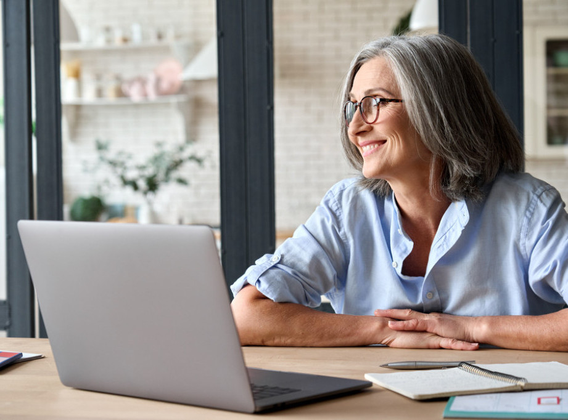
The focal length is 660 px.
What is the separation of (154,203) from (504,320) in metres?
4.88

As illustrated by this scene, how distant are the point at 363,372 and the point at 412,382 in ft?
0.46

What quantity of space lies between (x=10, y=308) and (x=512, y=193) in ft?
6.52

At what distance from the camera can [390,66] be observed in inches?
66.0

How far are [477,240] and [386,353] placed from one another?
51 cm

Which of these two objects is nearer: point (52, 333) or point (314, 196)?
point (52, 333)

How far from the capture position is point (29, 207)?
262cm

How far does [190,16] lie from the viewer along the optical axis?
611cm

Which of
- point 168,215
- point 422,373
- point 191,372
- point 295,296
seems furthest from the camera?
point 168,215

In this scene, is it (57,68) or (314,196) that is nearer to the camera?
(57,68)

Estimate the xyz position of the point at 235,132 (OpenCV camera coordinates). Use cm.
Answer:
(-18, -29, 249)

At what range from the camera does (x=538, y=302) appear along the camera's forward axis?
5.53ft

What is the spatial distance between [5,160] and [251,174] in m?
0.99

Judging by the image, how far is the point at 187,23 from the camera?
6.12m

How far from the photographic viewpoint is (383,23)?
19.2ft

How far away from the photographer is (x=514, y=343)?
135cm

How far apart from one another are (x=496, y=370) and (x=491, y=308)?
2.07ft

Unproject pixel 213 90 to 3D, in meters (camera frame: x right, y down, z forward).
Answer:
(-0.66, -1.12, 6.19)

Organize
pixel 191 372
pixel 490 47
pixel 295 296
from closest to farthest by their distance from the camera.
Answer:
pixel 191 372
pixel 295 296
pixel 490 47

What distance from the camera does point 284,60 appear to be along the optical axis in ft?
20.0

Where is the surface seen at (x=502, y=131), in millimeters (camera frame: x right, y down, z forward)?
(578, -208, 1747)

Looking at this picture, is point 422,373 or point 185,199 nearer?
point 422,373

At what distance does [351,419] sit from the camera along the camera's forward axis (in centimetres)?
83
